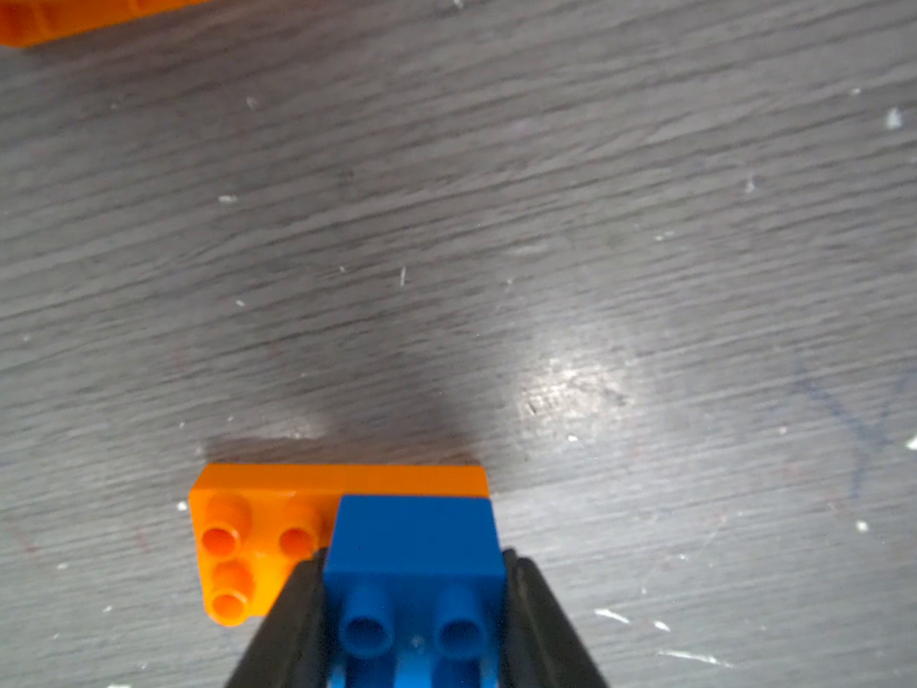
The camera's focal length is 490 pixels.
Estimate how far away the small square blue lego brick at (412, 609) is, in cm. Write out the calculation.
Actual size ≈ 2.7 cm
Edges: (326, 608), (501, 612)
Size in the image = sqrt((501 - 326)^2 + (612 - 608)^2) = 175 px
Distance from the camera = focal length * actual size / size in the image = 490 * 2.7 / 175 = 7.6 cm
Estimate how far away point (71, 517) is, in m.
0.109
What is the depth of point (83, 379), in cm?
9.9
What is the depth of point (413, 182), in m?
0.088
